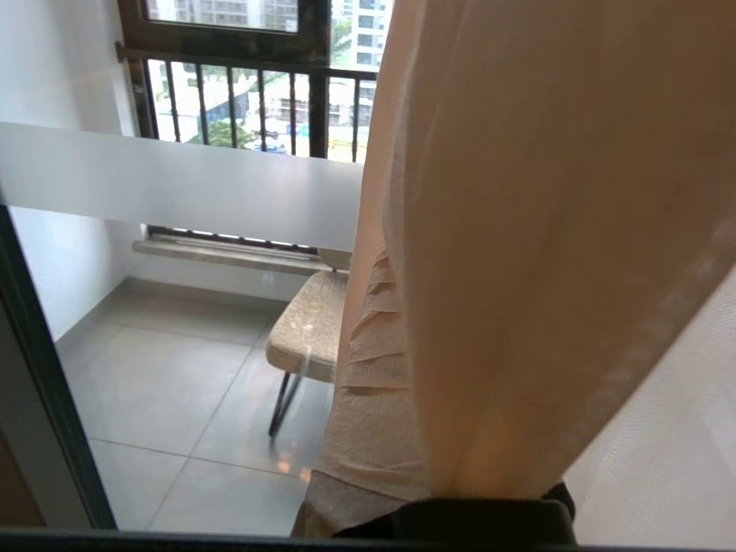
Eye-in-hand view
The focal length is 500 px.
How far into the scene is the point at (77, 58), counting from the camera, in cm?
161.9 centimetres
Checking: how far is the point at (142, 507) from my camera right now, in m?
1.340 metres
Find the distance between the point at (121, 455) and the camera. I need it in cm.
147.3 centimetres
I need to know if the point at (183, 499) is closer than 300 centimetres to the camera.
Yes
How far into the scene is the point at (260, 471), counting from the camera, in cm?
143.8 centimetres
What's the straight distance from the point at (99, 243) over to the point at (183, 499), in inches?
42.3 inches
